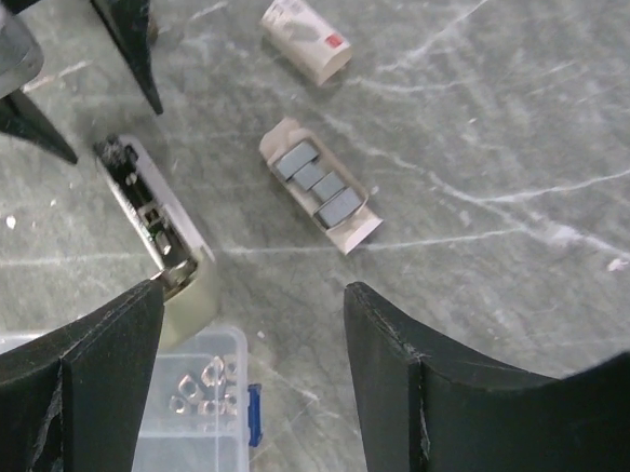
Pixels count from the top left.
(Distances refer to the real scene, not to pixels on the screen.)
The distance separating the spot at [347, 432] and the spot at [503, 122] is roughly 20 centimetres.
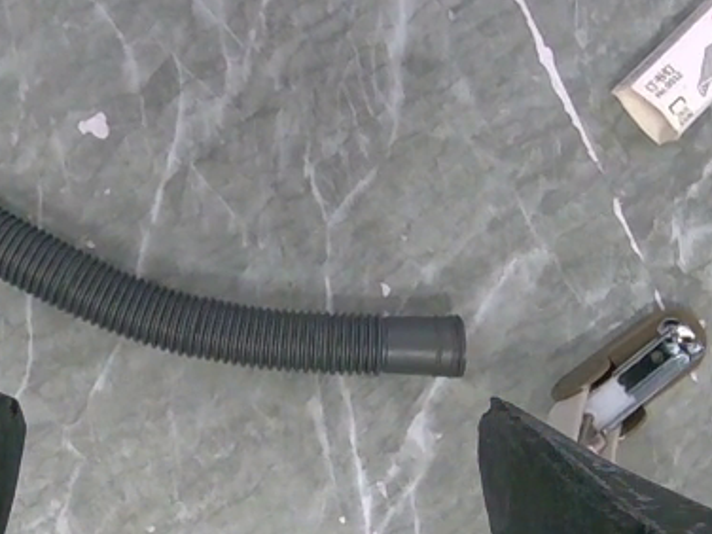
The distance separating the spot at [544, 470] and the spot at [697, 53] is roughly 27 centimetres.
